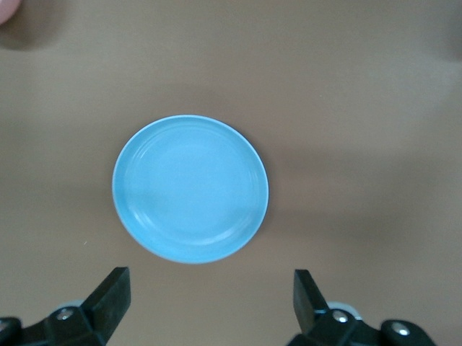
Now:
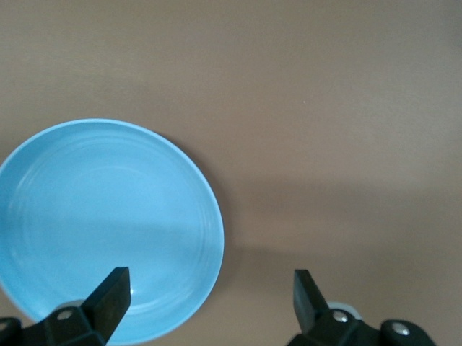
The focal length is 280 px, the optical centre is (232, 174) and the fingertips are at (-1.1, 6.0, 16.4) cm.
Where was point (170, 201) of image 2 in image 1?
[229, 167]
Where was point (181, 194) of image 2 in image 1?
[237, 163]
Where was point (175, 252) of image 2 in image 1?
[233, 202]
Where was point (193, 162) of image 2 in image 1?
[246, 140]
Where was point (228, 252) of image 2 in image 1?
[270, 200]
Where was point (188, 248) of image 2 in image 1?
[241, 199]
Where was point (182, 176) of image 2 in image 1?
[239, 150]
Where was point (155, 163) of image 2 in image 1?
[220, 142]
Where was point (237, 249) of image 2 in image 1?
[275, 199]
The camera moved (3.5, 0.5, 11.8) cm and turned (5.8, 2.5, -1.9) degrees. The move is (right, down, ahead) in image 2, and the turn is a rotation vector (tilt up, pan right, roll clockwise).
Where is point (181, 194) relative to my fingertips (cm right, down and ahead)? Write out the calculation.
Match in image 1: (237, 163)
Lens distortion: small
Corrected for the turn = (237, 163) rotated by (-5.8, -2.5, 1.9) degrees = (225, 191)
Disparity in x = 225 - 181 = 44 px
Pixels from centre = 225 - 232 = -7 px
Depth = (focal length * move right - pixels from centre * move ahead) / disparity = (280 * 3.5 - (-7) * 11.8) / 44 = (980 - (-82.6)) / 44 = 1062.6 / 44 = 24.1 cm
Right of the camera = (x - centre x) * depth / focal length = (181 - 232) * 24.1 / 280 = -4.4 cm
Down from the camera = (y - centre y) * depth / focal length = (194 - 174) * 24.1 / 280 = 1.7 cm
Offset = (right, down, depth) - fingertips = (-4.4, 1.7, 24.1) - (-1.1, 6.0, 16.4) = (-3.3, -4.3, 7.7) cm
Between the fingers? no
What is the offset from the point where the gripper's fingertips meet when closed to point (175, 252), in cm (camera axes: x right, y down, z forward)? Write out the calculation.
Match in image 1: (233, 202)
Lens distortion: small
Corrected for the turn = (233, 202) rotated by (-5.8, -2.5, 1.9) degrees = (219, 231)
Disparity in x = 219 - 175 = 44 px
Pixels from centre = 219 - 232 = -13 px
Depth = (focal length * move right - pixels from centre * move ahead) / disparity = (280 * 3.5 - (-13) * 11.8) / 44 = (980 - (-153.4)) / 44 = 1133.4 / 44 = 25.8 cm
Right of the camera = (x - centre x) * depth / focal length = (175 - 232) * 25.8 / 280 = -5.3 cm
Down from the camera = (y - centre y) * depth / focal length = (252 - 174) * 25.8 / 280 = 7.2 cm
Offset = (right, down, depth) - fingertips = (-5.3, 7.2, 25.8) - (-1.1, 6.0, 16.4) = (-4.2, 1.2, 9.4) cm
Between the fingers? no
